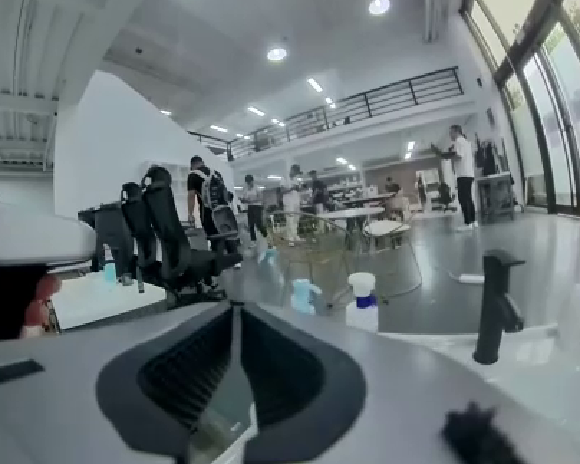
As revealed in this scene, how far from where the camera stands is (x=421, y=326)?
116.0 cm

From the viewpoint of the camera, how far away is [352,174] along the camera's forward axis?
19.965 ft

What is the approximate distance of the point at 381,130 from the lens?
5193 mm

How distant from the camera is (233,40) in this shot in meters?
4.30

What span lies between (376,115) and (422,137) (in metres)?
1.42

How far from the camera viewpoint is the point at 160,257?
4.260ft

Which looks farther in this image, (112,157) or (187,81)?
(187,81)

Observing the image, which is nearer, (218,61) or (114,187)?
(114,187)

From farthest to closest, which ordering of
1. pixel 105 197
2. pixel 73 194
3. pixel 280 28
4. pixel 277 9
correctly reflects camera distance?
pixel 280 28
pixel 277 9
pixel 105 197
pixel 73 194

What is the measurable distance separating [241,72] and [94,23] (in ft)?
19.98

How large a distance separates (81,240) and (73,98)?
3.05 m

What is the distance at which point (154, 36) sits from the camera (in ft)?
11.03

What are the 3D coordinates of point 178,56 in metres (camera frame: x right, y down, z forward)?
(-3.010, -4.999, 4.351)

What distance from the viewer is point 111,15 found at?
72.7 centimetres

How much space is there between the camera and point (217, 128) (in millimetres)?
7437

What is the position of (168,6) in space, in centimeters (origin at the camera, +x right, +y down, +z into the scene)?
(-243.7, -493.8, 266.5)

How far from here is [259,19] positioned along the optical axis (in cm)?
376.1

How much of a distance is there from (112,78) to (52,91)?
4.787ft

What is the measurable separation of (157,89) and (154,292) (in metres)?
7.87

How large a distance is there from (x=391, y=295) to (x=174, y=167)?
3993mm

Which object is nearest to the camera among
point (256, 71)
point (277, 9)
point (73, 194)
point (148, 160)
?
point (73, 194)

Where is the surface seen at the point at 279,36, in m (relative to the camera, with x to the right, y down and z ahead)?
(-0.043, -5.246, 4.461)

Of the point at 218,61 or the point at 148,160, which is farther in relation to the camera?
the point at 218,61
